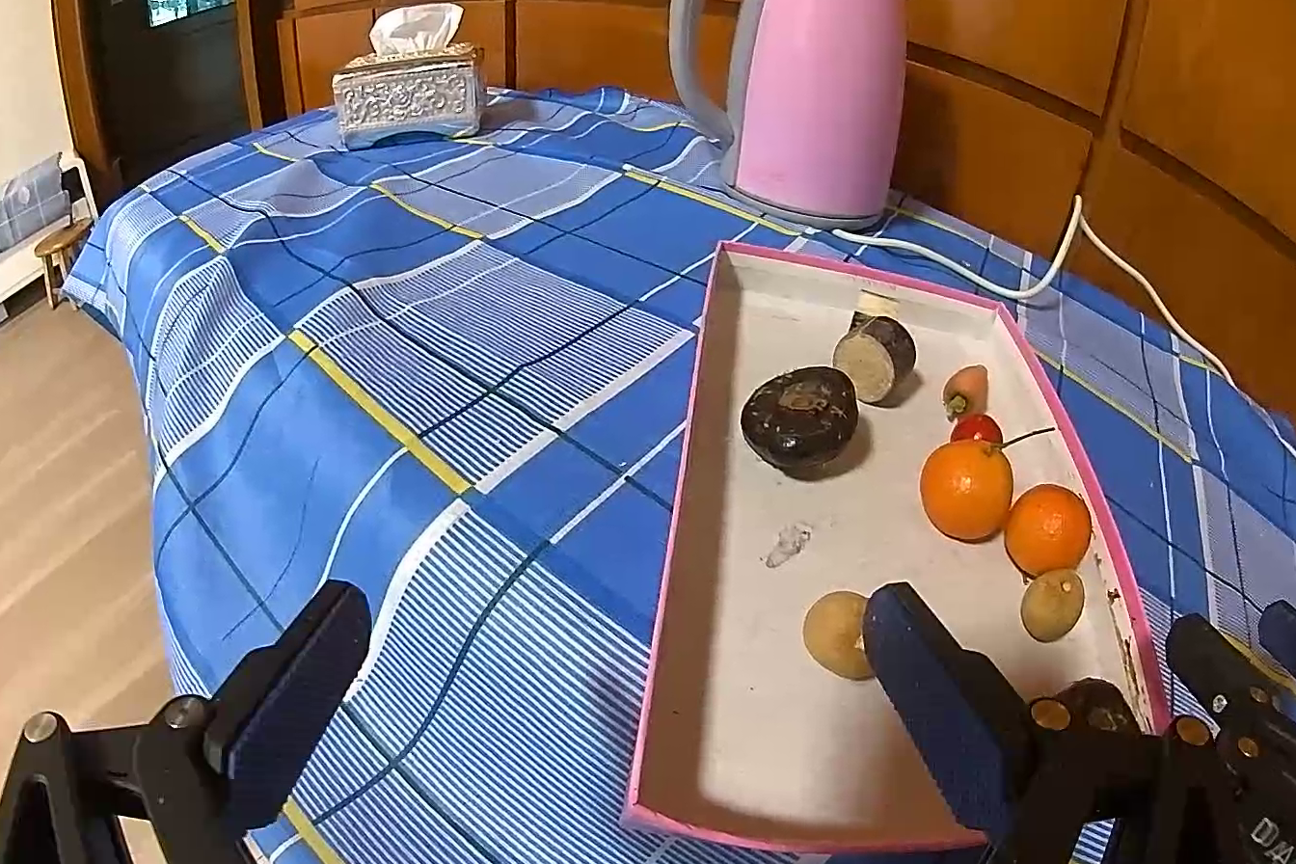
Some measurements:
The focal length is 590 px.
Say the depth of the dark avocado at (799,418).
Close to 22.3 centimetres.
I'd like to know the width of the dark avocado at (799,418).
4.8 centimetres
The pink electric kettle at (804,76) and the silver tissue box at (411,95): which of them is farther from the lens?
The silver tissue box sits farther back.
